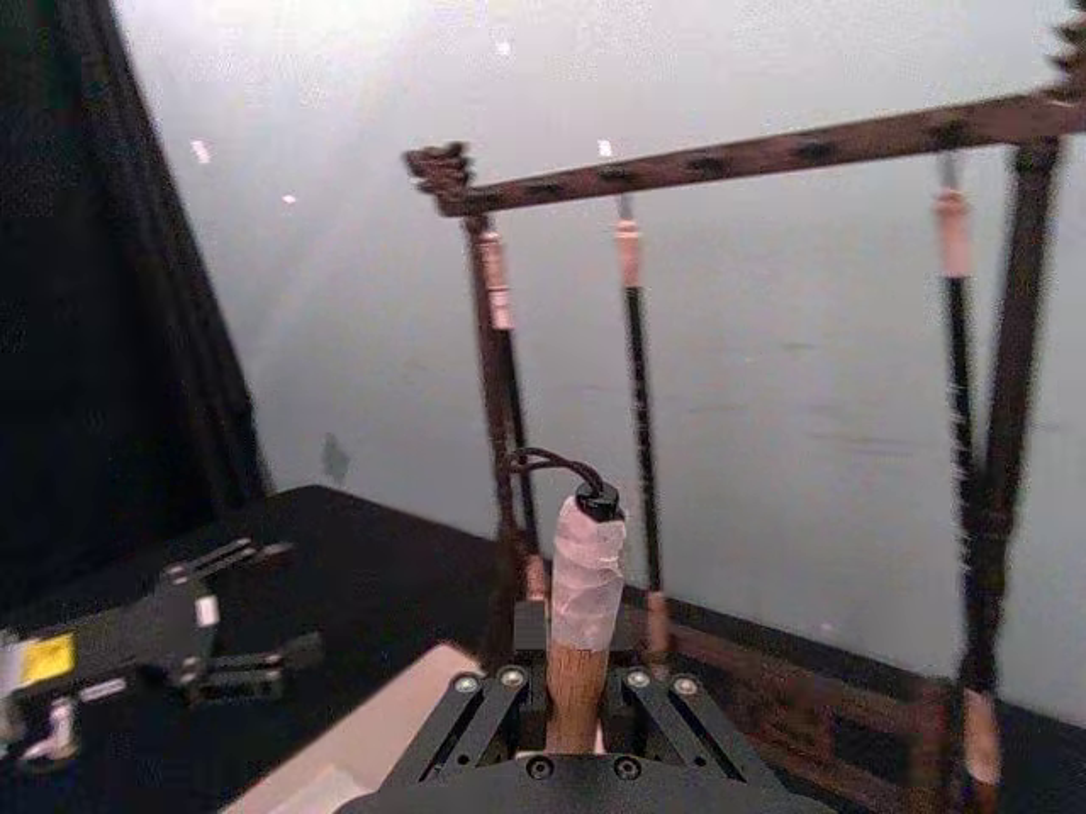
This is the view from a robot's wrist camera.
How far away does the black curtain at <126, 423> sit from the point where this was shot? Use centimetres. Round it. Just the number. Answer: 90
